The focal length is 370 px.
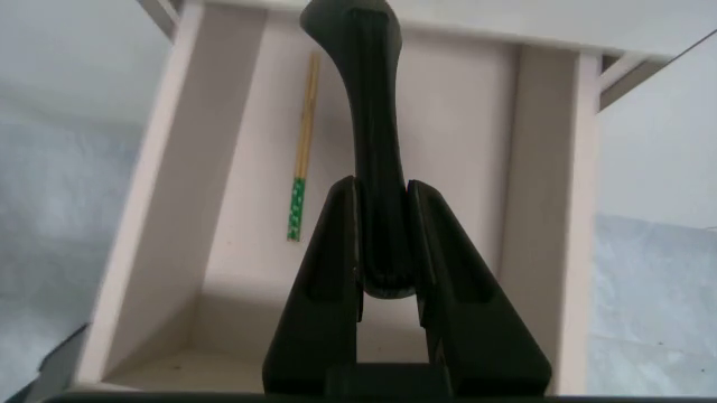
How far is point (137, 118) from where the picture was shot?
1.837 ft

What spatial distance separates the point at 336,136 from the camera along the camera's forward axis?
44.4cm

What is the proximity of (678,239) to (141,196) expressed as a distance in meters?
1.029

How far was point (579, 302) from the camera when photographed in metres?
0.295

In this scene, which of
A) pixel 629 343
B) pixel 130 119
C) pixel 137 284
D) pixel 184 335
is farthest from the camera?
pixel 629 343

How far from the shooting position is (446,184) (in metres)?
0.432

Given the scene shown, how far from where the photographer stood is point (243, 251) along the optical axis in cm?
43.0

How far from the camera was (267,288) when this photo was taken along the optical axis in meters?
0.425

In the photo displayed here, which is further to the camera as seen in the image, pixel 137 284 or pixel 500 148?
pixel 500 148

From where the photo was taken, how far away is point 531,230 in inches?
14.24

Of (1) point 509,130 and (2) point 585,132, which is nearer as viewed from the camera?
(2) point 585,132

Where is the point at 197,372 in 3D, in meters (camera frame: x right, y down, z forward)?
(-0.148, 0.161, 0.340)

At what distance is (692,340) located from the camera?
0.775 meters

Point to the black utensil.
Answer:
(364, 68)

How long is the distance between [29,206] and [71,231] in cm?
12.4

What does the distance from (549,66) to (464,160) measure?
0.429 ft

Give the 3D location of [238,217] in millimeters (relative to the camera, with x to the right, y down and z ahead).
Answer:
(-140, 21, 434)

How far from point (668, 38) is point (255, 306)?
445 millimetres
